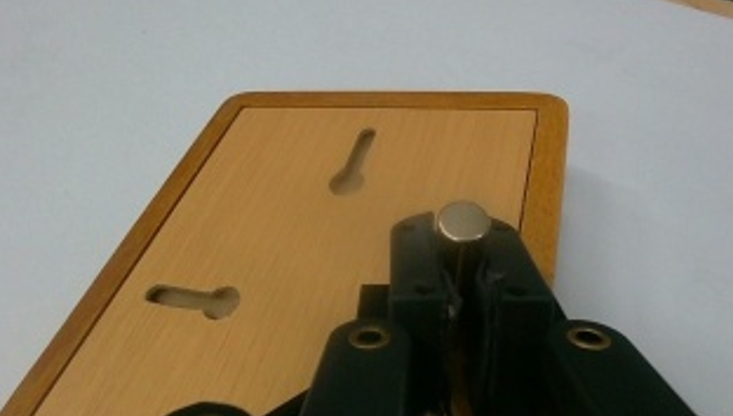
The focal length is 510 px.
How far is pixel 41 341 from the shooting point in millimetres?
158

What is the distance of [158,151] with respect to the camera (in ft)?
0.690

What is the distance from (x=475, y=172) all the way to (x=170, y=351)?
0.277 feet

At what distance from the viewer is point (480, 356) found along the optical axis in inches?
3.07

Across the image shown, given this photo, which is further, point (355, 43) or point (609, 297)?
point (355, 43)

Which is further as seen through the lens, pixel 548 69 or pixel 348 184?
pixel 548 69

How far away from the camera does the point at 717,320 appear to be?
0.142 m

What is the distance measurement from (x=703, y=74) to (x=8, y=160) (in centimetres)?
29.3

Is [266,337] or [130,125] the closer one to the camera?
[266,337]

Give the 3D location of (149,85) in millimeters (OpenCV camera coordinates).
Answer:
(-98, -55, 240)

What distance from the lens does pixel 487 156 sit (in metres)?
0.137

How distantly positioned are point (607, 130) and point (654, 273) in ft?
0.222

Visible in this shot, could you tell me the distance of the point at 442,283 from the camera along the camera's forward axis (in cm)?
8.2

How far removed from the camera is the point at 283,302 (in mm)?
111

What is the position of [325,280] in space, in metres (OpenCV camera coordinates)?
(-0.009, 0.016, 0.113)

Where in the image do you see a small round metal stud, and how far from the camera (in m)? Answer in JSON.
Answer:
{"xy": [463, 222], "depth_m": 0.093}

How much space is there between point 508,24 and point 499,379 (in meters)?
0.218

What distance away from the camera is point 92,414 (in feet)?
0.380
